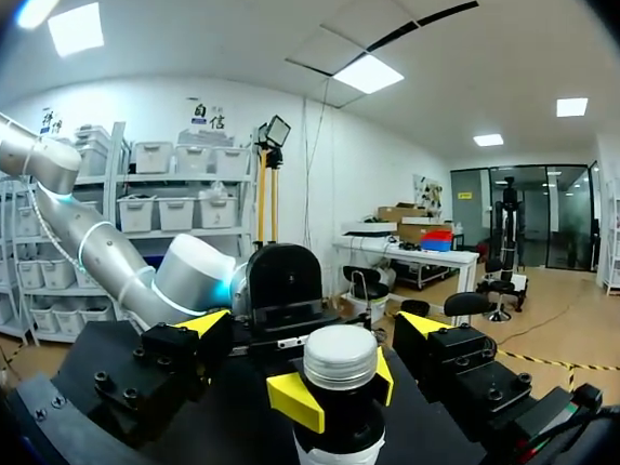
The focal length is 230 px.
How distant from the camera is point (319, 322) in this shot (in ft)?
0.635

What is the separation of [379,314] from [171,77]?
3279mm

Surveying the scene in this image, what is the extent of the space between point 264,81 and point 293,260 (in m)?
2.652

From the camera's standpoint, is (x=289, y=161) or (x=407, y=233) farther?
(x=407, y=233)

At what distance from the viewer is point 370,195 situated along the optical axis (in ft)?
10.479

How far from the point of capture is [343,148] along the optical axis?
289.3 centimetres

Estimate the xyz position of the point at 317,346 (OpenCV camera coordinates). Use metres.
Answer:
(0.003, 0.056, 0.102)

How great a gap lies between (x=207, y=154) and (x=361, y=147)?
223.8 centimetres

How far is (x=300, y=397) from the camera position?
95 mm

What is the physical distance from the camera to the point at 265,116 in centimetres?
229.3

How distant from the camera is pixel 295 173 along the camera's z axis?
2.521 m

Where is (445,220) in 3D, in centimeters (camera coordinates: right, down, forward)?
(313.9, -30.3, 464.1)

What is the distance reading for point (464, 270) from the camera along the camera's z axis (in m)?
1.365

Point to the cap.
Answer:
(340, 356)

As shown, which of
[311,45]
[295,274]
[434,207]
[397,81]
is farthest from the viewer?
[434,207]

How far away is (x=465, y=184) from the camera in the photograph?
14.696 ft

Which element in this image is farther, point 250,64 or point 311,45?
point 250,64

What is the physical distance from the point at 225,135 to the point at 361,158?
1.891 m
